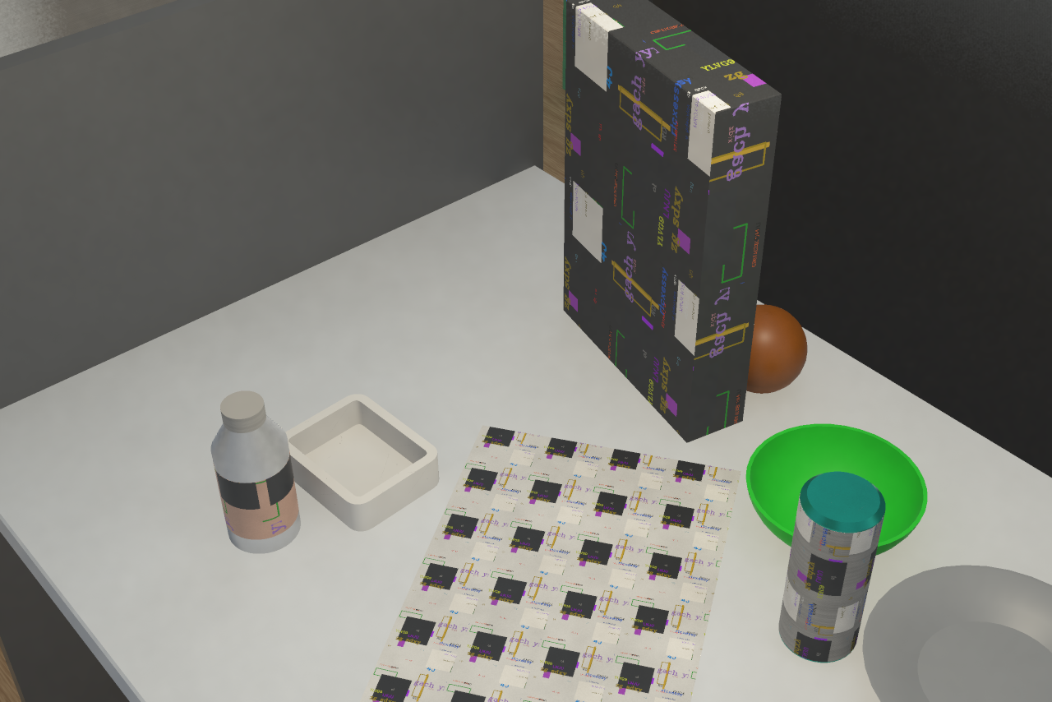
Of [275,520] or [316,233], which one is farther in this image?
[316,233]

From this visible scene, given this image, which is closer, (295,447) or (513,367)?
(295,447)

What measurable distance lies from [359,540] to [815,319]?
646 mm

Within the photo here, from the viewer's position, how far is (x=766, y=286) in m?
1.51

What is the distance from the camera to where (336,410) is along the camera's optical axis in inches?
42.90

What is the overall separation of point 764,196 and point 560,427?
260 mm

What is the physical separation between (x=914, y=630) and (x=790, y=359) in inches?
9.87

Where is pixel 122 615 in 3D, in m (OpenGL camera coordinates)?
(-0.282, -0.185, -0.966)

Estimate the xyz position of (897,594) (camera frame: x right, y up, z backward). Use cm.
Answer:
(25.6, -16.8, -95.1)

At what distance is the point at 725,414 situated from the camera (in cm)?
110.1

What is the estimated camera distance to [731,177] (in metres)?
0.95

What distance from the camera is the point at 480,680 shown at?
92.0cm

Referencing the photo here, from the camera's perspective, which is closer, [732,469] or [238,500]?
[238,500]

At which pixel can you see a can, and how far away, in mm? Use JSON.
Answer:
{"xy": [830, 565], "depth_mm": 865}

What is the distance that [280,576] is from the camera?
0.99 metres

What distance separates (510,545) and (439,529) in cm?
5.6

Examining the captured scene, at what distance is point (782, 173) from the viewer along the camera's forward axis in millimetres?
1415

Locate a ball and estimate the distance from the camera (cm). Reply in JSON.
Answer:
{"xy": [775, 350], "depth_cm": 109.6}

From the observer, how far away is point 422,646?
3.091ft
